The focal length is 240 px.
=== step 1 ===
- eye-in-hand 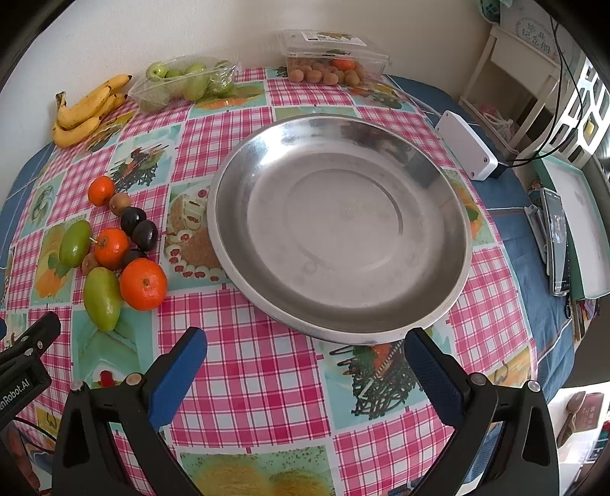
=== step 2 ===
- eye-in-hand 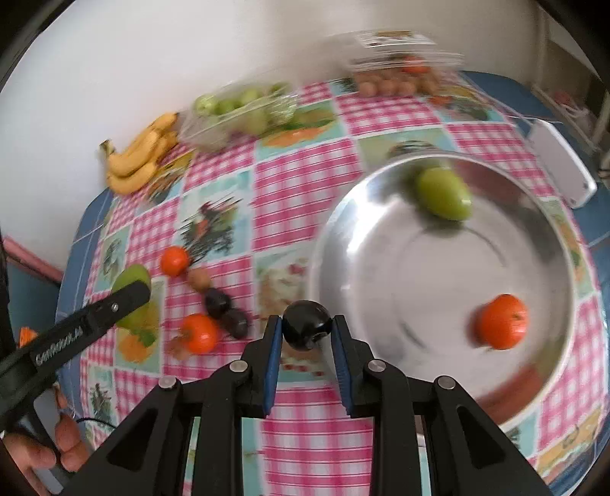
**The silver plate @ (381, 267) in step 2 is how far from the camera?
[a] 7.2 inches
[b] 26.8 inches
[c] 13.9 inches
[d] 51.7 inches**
a

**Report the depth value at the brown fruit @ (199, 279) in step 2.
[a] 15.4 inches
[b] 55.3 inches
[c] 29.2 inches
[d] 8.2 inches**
d

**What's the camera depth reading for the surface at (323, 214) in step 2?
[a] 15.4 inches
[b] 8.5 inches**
b

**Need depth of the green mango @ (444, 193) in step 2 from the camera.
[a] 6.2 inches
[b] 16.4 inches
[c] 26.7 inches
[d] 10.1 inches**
a

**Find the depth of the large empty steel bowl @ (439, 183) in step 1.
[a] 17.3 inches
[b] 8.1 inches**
b

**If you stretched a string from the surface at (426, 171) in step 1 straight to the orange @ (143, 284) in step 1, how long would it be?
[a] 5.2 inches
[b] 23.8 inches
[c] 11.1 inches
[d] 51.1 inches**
c

